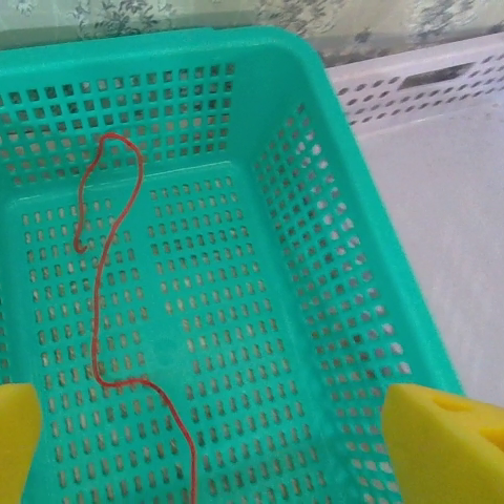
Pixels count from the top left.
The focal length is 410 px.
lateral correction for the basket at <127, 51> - left
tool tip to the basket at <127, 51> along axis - 20 centimeters
